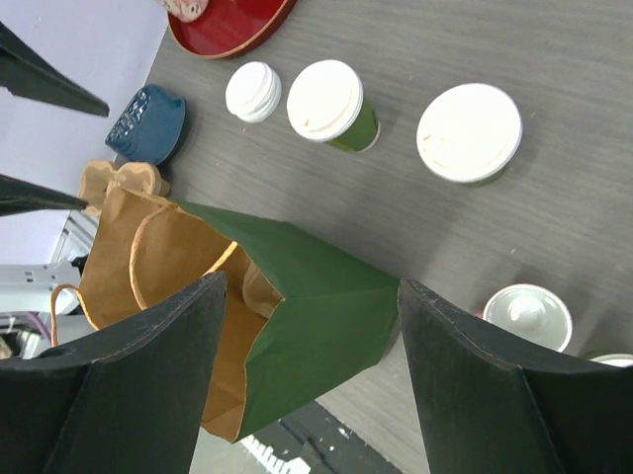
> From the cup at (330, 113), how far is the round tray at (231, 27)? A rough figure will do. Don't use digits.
thirty-seven centimetres
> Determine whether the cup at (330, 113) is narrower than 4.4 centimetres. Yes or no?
no
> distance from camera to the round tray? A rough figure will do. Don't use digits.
sixty-six centimetres
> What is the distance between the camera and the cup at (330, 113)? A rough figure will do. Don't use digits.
forty-two centimetres
